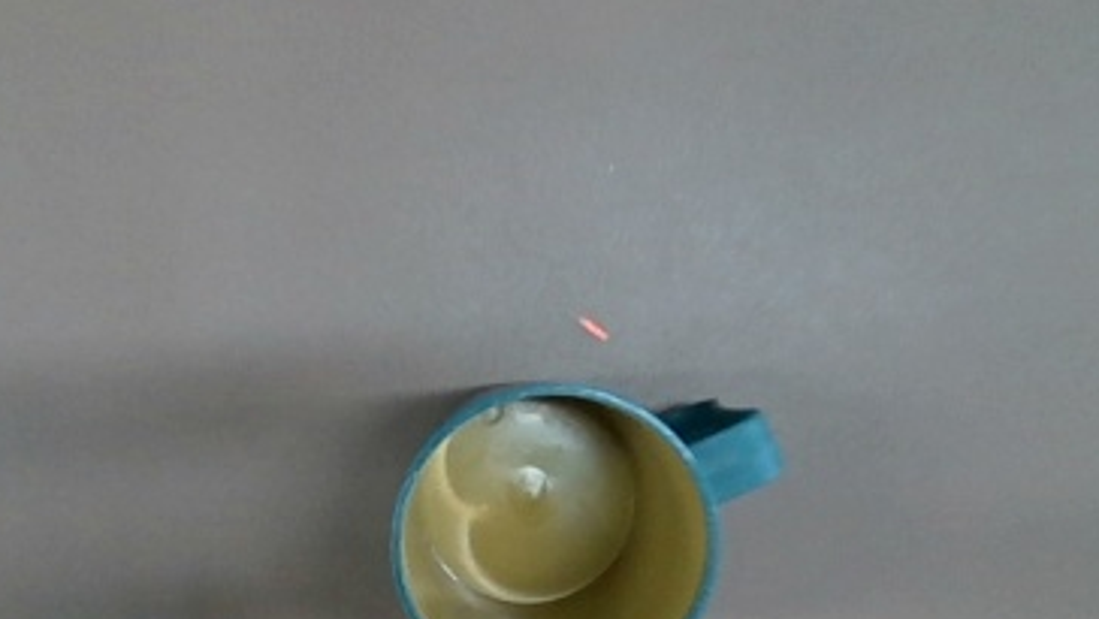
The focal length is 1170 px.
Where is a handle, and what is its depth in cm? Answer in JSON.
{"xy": [732, 445], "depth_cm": 30.8}
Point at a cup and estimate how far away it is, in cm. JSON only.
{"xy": [557, 529], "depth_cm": 38.3}
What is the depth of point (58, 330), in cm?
38.5
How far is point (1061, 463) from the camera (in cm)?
38.1
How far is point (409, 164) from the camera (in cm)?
38.0
